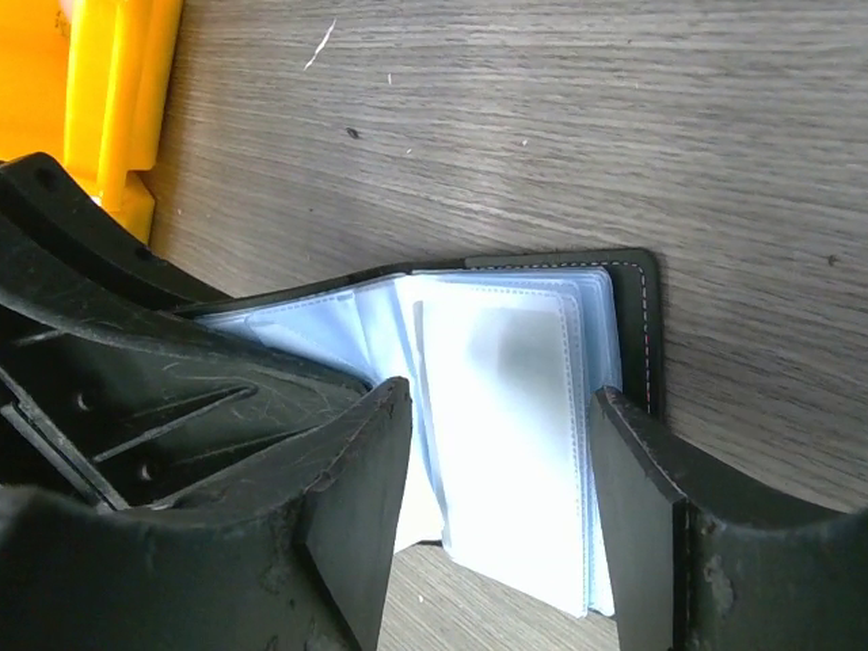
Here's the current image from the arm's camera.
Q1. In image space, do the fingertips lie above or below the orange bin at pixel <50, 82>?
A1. Below.

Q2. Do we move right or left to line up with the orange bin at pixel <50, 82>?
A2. Left.

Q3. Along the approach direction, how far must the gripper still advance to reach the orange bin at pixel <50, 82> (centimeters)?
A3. 23.9 cm.

